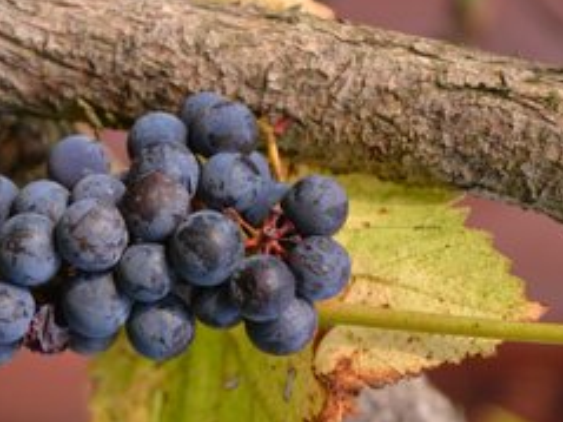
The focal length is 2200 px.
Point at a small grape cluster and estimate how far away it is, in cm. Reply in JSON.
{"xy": [64, 244], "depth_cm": 40.7}
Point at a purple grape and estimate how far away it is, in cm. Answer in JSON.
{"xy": [206, 248], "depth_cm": 40.5}
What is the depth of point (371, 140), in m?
0.443
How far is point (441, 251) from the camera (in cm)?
45.0
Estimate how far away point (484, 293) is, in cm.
44.3
